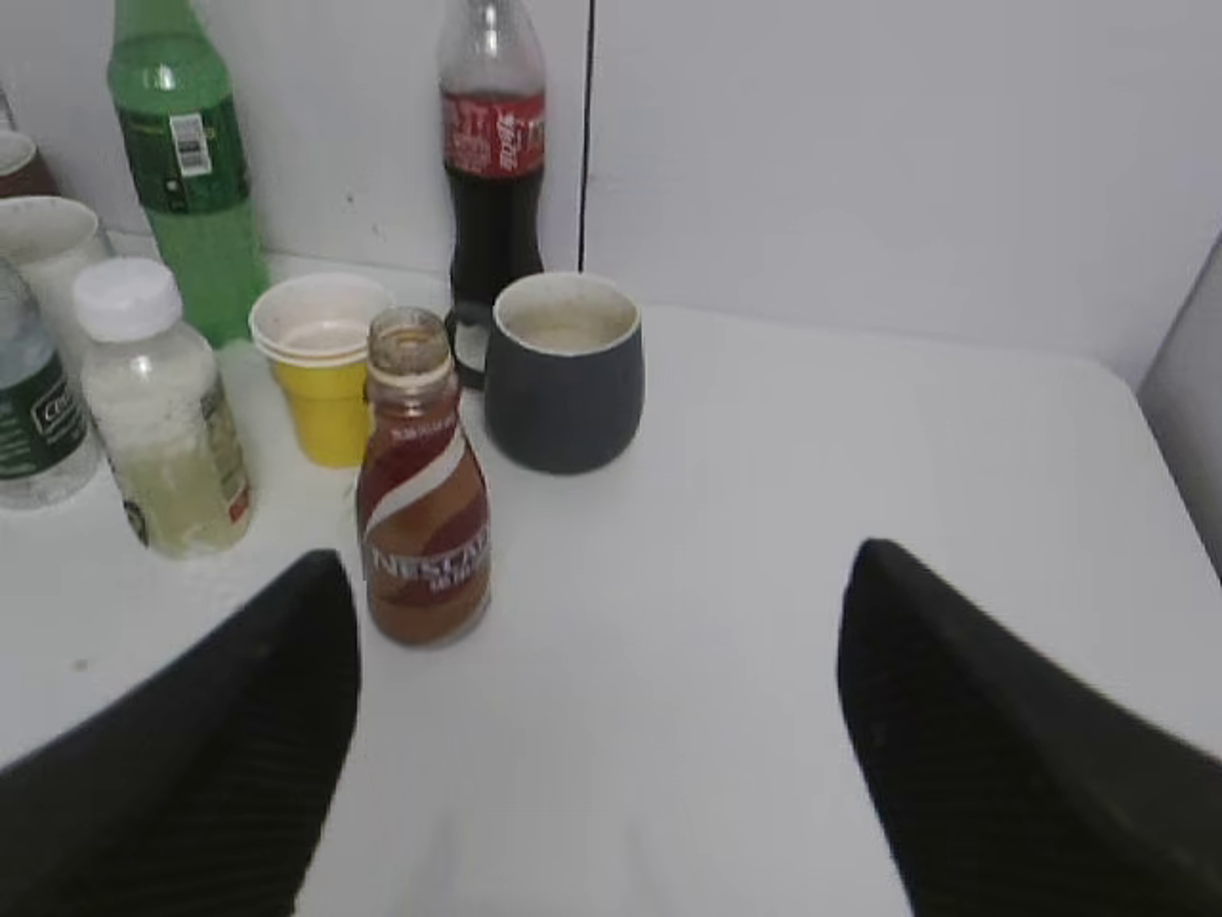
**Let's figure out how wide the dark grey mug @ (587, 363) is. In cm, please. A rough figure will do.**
8 centimeters

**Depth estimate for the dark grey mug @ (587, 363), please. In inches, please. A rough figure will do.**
18 inches

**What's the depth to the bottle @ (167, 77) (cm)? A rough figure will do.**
48 centimeters

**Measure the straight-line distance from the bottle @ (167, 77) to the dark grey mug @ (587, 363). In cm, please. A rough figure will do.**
26 centimeters

